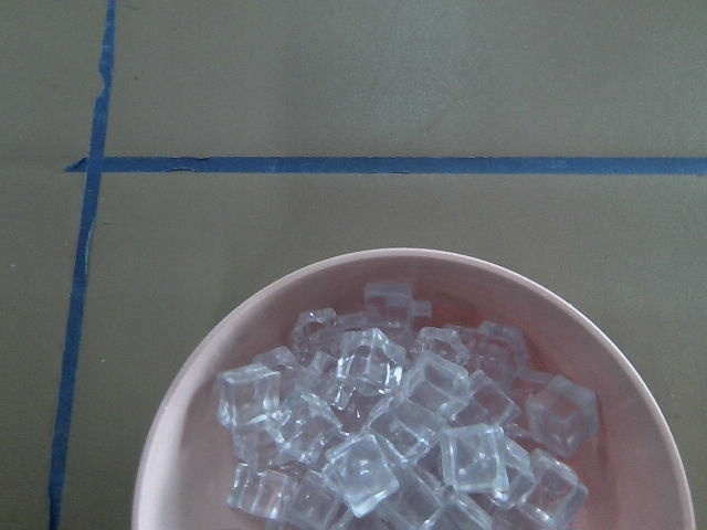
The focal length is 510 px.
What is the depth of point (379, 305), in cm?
23.8
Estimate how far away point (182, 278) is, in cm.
30.8
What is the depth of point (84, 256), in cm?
31.5
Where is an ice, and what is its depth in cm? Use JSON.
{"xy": [563, 414], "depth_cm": 21.7}
